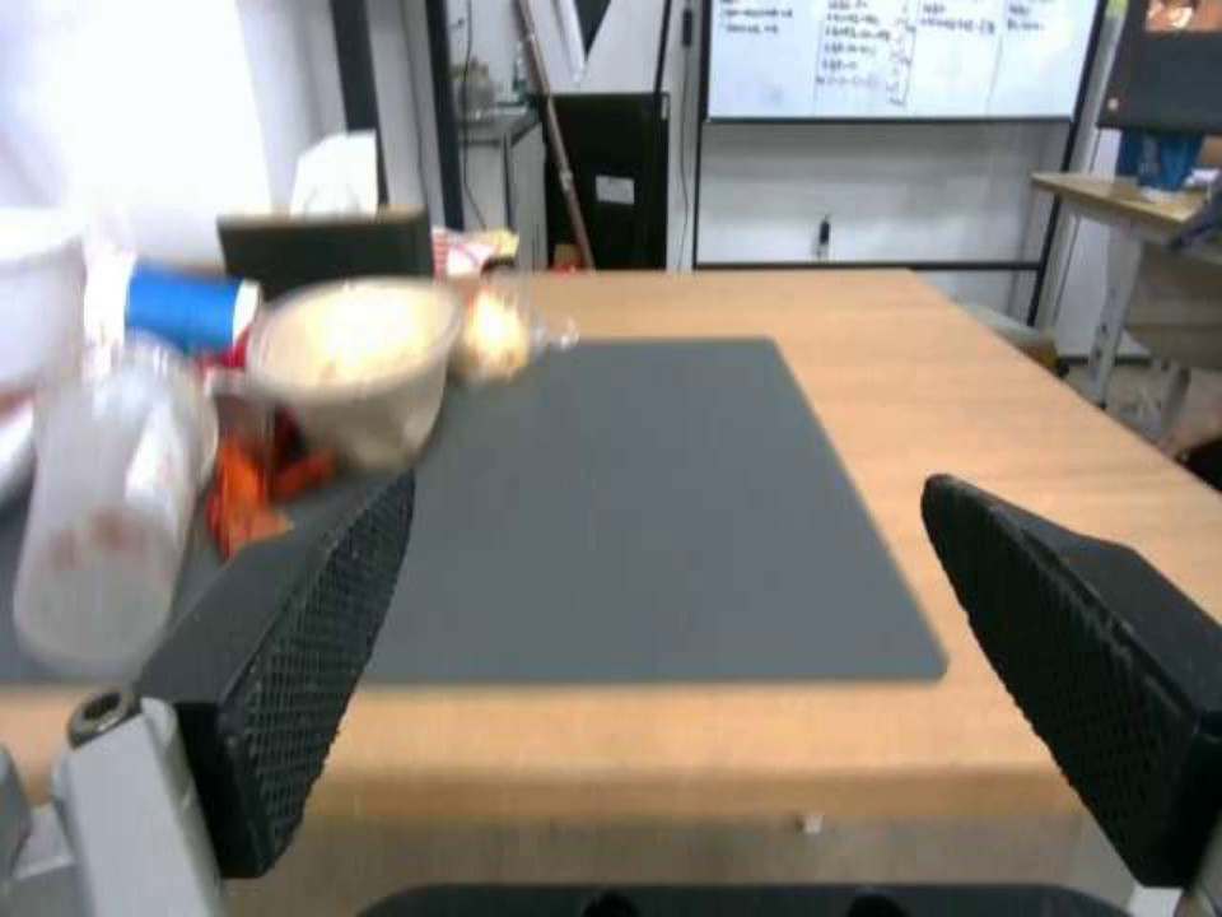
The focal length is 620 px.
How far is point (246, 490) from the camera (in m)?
0.36
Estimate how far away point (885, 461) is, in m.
0.41
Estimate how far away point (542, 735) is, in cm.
25.4
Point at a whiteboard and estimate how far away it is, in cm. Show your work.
Location: (787, 59)
Opposite edges: (708, 59), (1085, 59)
Apparent size = 1085 - 708 = 377 px
Real size ≈ 151.5 cm
Distance = focal length * real size / apparent size = 620 * 151.5 / 377 = 249.2 cm
